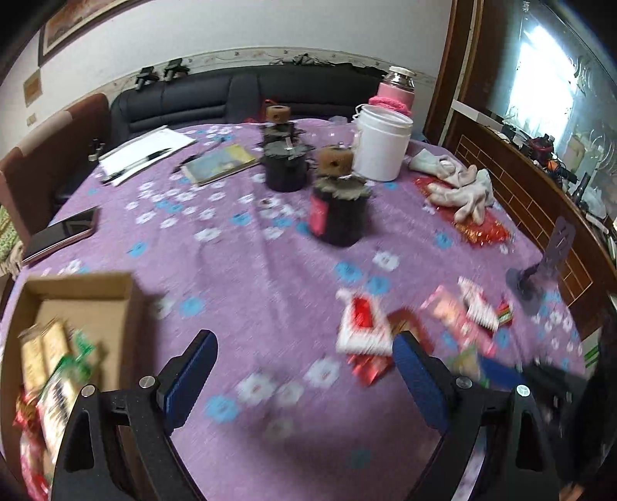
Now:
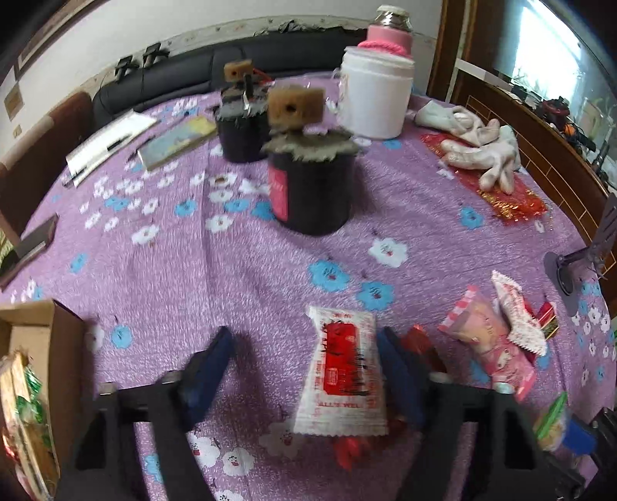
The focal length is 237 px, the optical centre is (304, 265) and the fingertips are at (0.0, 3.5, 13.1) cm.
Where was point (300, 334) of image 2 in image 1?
[333, 305]
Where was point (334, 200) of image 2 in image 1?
[352, 225]
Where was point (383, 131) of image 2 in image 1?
[385, 176]
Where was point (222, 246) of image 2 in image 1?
[276, 248]
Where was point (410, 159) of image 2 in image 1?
[403, 198]
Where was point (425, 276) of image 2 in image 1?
[410, 276]
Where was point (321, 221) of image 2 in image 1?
[343, 238]
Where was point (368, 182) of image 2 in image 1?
[373, 213]
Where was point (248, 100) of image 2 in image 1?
[291, 144]
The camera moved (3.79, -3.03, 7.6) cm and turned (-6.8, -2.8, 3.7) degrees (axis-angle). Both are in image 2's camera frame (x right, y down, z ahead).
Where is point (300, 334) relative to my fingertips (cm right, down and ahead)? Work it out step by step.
Match in image 1: (333, 305)
Lens distortion: small
Without the rotation = (333, 305) rotated by (6.8, 2.8, -3.7) degrees = (346, 274)
Shift in y = 274 - 334 = -60 px
Pixels from centre = 274 - 265 = 9 px
Depth = (focal length * move down - pixels from centre * move ahead) / shift = (237 * (-3.03) - 9 * 7.6) / (-60) = (-718.11 - 68.4) / (-60) = -786.51 / (-60) = 13.1 cm
Right of the camera = (x - centre x) * depth / focal length = (300 - 304) * 13.1 / 237 = -0.2 cm
Down from the camera = (y - centre y) * depth / focal length = (334 - 265) * 13.1 / 237 = 3.8 cm
Offset = (right, down, depth) - fingertips = (-0.2, 3.8, 13.1) - (0.0, 3.5, 13.1) = (-0.2, 0.3, 0.0) cm
Between the fingers? yes
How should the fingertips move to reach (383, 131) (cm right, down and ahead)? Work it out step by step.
Match in image 1: (385, 176)
Lens distortion: too large to triangulate
Depth by eye ≈ 23.6 cm
Right of the camera ≈ 9.3 cm
Down from the camera ≈ -15.8 cm
Offset = (right, down, depth) - fingertips = (9.3, -15.8, 23.6) - (0.0, 3.5, 13.1) = (9.3, -19.3, 10.5) cm
Between the fingers? no
